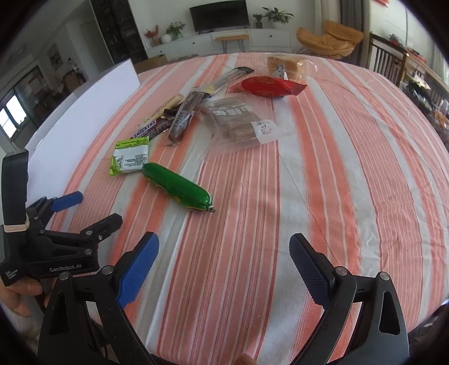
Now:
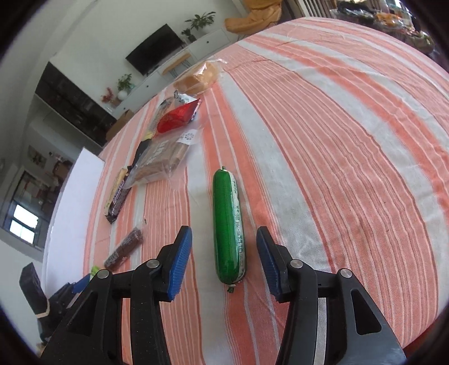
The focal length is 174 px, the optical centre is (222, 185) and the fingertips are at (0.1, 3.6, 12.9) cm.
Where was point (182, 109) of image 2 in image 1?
[286, 83]
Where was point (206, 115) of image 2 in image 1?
[296, 103]
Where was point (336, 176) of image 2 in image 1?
[390, 203]
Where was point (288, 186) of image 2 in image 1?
[365, 194]
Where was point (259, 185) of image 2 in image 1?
[346, 183]
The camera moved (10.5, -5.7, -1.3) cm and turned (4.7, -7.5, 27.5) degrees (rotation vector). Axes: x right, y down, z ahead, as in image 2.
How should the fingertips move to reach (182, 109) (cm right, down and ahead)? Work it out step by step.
Same point in image 1: (286, 83)
Lens distortion: too large to triangulate
Depth ≈ 23.0 cm
Right of the camera ≈ -5.8 cm
Down from the camera ≈ -11.0 cm
Offset = (right, down, depth) − fingertips = (-5.8, -11.0, 23.0) − (0.1, 3.6, 12.9) = (-5.9, -14.6, 10.1) cm
Is that point where the fingertips would close? no
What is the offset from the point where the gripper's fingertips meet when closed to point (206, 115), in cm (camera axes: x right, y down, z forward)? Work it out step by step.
Same point in image 1: (296, 103)
Lens distortion: too large to triangulate
Depth ≈ 25.3 cm
Right of the camera ≈ -2.5 cm
Down from the camera ≈ -10.8 cm
Offset = (right, down, depth) − fingertips = (-2.5, -10.8, 25.3) − (0.1, 3.6, 12.9) = (-2.6, -14.4, 12.4) cm
Is that point where the fingertips would close? no
